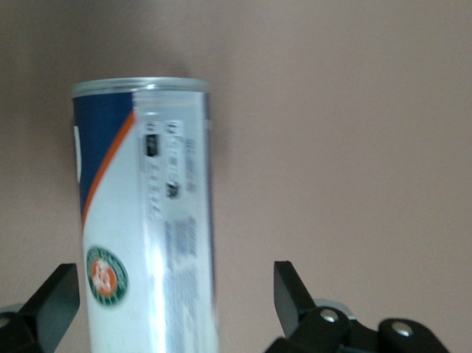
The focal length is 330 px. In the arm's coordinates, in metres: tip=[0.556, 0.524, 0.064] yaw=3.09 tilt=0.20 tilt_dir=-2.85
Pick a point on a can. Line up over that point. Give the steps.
Can: pixel (142, 127)
Where the gripper would land: (176, 269)
Offset right in the picture ≈ -0.017 m
Offset up in the picture ≈ 0.069 m
Picture right, in the arm's axes = (cos(yaw), sin(yaw)) = (cos(3.09), sin(3.09)) = (-0.999, 0.052)
Picture up, in the arm's axes = (-sin(yaw), cos(yaw)) = (-0.052, -0.999)
Move = offset right × picture right + offset up × picture up = -0.017 × (-0.999, 0.052) + 0.069 × (-0.052, -0.999) = (0.013, -0.070) m
Target = tip + move = (0.556, 0.524) + (0.013, -0.070) = (0.569, 0.454) m
Length of the move = √(0.013² + (-0.070)²) = 0.071 m
Lined up already (within 0.02 m)? 0.071 ≥ 0.02, so no
